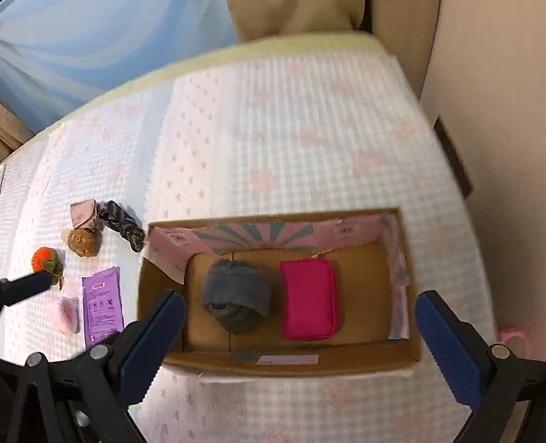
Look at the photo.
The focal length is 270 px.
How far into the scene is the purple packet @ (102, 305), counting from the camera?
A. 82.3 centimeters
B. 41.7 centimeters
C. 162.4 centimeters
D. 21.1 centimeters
B.

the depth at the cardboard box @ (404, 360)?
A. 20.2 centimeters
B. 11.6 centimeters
A.

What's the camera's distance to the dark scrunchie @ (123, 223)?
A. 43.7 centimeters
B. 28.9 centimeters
A.

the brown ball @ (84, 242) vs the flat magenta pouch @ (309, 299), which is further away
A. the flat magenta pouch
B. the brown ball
B.

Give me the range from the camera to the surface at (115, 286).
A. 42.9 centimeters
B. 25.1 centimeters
A.

